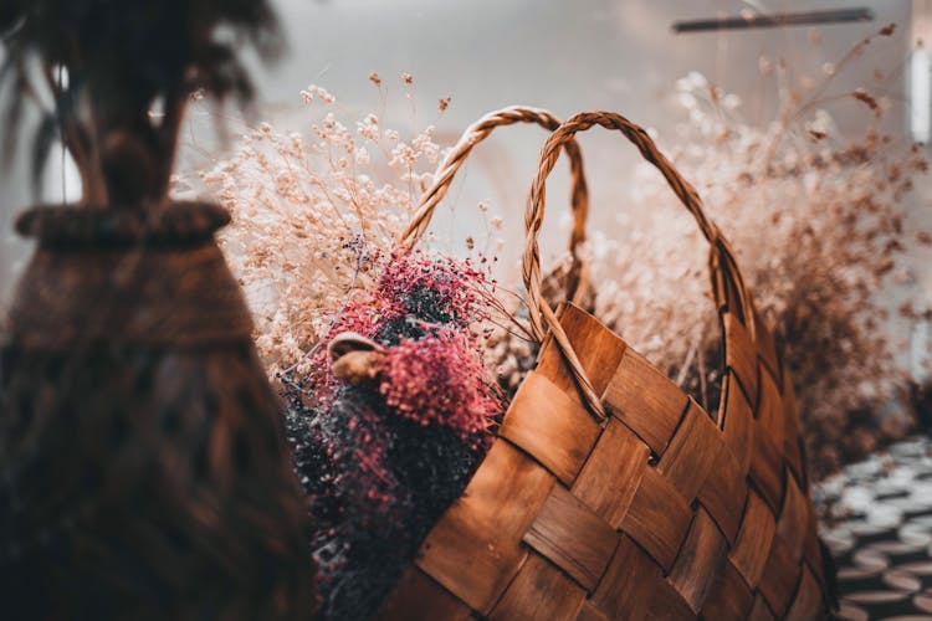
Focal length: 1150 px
Tell me the distance between the camera and the pink dried flower at pixel <440, 384>. [centimetres]
Answer: Maybe 67.6 centimeters.
Range to the basket handle at pixel <537, 216>? [centimetres]
Answer: I'd say 76.2 centimeters.
Does the vase rim at pixel <121, 224> sit beyond the 34 centimeters mark from the camera?
Answer: yes
